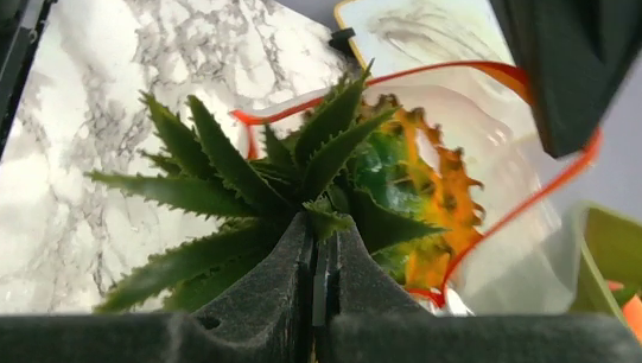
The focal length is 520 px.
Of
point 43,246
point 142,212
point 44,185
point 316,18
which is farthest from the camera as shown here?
point 316,18

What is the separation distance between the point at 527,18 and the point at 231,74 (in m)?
0.404

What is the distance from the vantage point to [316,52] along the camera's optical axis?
0.654 meters

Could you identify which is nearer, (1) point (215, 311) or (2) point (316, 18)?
(1) point (215, 311)

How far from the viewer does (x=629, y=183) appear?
2.369 ft

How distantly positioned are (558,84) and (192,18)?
0.456m

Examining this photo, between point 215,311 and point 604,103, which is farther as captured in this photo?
point 604,103

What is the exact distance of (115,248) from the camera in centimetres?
34.0

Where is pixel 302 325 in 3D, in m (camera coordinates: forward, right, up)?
(0.090, -0.003, -0.025)

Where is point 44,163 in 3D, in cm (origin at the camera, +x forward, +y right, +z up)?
(34.7, -18.2, 1.2)

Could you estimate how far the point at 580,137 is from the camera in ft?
0.571

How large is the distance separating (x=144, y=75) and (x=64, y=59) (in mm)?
63

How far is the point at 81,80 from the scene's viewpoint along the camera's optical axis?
407 mm

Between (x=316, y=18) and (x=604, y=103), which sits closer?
(x=604, y=103)

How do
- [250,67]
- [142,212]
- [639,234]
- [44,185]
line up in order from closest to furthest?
[44,185] < [142,212] < [639,234] < [250,67]

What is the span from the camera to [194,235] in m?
0.382

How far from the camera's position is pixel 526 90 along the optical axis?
177 millimetres

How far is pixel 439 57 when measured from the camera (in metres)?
0.642

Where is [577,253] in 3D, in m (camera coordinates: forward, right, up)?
(0.344, 0.175, -0.049)

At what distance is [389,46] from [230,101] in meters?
0.259

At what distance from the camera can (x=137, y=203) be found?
1.212ft

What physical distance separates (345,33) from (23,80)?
40.1 cm

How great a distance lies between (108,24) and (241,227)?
388 mm
